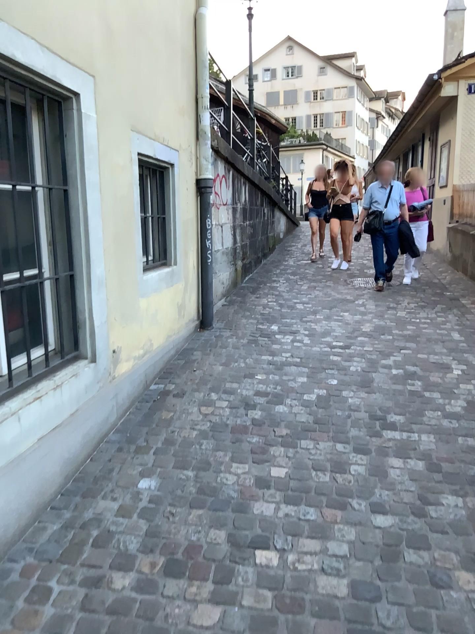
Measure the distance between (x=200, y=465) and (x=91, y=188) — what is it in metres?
1.50

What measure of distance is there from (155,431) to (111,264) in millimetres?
958

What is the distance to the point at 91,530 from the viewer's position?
6.88 ft

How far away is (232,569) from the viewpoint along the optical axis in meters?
1.88

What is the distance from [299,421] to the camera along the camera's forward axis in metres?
3.05

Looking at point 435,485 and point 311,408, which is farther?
point 311,408

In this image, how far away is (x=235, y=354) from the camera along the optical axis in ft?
13.8

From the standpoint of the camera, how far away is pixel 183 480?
244 cm

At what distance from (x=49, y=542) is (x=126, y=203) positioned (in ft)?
6.25

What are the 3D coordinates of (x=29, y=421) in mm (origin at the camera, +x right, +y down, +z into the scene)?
(-855, 458, 2178)

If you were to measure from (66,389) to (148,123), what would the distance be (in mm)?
1907

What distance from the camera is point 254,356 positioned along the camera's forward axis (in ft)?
13.6

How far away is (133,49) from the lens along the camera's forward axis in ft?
10.5

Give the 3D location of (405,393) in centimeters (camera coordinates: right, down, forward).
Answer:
(111, 55, 344)

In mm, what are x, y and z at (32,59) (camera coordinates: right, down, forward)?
(-838, -1027, 2162)

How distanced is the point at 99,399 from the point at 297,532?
1.29m

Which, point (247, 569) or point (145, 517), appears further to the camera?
point (145, 517)

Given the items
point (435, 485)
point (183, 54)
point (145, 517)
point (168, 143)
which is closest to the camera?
point (145, 517)

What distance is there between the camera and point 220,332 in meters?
4.81

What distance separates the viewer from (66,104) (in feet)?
8.38

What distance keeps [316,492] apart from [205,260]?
9.57 feet

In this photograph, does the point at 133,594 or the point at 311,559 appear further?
the point at 311,559

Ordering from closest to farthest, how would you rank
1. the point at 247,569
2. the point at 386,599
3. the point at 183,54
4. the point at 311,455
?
1. the point at 386,599
2. the point at 247,569
3. the point at 311,455
4. the point at 183,54
